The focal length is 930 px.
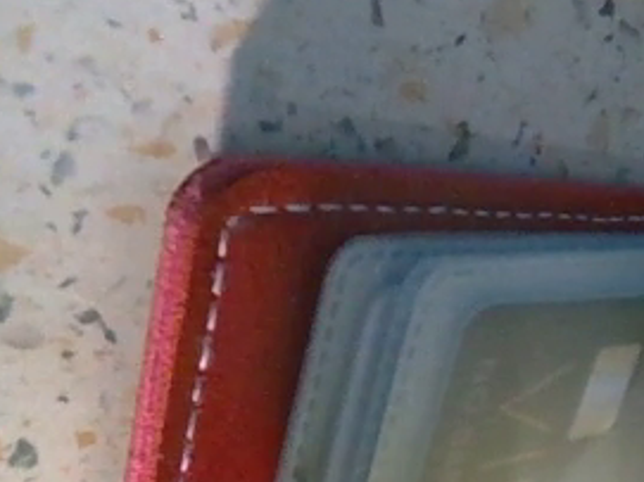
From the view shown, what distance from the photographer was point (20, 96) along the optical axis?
2.41 inches

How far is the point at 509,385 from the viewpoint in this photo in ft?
0.275

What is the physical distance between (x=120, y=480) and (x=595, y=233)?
0.050 meters

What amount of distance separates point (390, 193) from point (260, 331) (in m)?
0.015

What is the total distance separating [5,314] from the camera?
66mm

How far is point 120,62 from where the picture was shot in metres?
0.064

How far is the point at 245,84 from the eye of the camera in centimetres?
7.0

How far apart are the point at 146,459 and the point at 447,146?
0.037 meters

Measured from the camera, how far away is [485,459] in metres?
0.086

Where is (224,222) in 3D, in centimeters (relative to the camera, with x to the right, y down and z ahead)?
(-0.7, -0.1, 6.6)

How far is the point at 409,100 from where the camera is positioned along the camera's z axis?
7.9cm

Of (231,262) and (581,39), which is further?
(581,39)

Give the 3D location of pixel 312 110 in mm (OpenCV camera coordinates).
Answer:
(-1, -10, 74)

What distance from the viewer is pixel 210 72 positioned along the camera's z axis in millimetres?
68

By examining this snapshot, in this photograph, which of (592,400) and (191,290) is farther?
(592,400)

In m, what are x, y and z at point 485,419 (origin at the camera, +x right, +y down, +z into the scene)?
(0.015, 0.016, 0.084)

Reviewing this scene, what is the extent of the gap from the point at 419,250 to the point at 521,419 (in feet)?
0.080

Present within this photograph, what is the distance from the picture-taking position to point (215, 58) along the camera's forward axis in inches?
2.66

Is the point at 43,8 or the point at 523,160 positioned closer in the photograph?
the point at 43,8
